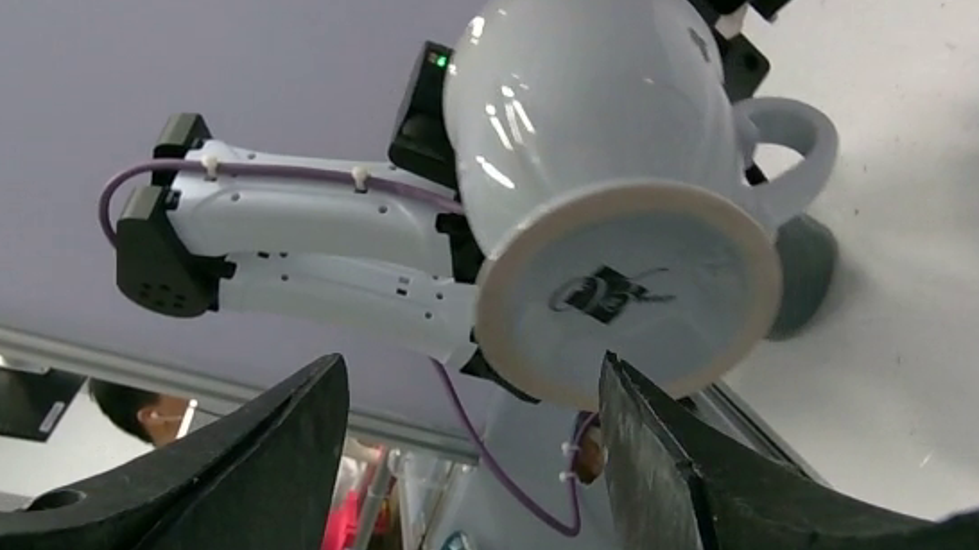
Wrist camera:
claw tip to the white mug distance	5.7 cm
